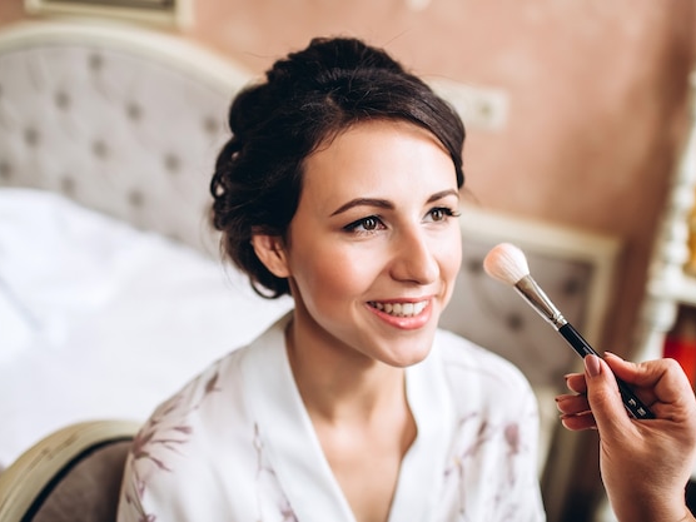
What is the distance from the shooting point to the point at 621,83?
1.49m

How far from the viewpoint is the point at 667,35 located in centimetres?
143

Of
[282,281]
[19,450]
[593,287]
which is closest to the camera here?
[282,281]

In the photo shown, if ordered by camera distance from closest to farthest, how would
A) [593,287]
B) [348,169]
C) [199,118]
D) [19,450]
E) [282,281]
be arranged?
[348,169] → [282,281] → [19,450] → [593,287] → [199,118]

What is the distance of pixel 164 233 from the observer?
2.06m

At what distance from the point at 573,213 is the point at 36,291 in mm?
1374

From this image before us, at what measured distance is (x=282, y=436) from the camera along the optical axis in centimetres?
79

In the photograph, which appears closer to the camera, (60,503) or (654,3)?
(60,503)

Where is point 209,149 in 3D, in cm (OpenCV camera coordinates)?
(-41, -33, 192)

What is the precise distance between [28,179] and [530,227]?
64.7 inches

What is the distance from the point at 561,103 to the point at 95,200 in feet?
4.81

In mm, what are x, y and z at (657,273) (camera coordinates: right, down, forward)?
(640, 26, 1323)

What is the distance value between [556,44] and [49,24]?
1.53 meters

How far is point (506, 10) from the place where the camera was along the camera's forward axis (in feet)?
5.10

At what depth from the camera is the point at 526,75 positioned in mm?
1578

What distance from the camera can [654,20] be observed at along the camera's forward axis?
1.43 metres

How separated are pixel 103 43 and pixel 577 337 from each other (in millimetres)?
1810

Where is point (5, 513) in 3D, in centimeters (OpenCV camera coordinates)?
(-37, 27, 70)

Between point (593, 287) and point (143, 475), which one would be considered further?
point (593, 287)

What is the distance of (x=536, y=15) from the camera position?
1.53m

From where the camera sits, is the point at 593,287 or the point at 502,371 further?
the point at 593,287

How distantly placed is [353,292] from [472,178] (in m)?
1.09

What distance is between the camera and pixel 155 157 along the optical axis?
2000mm
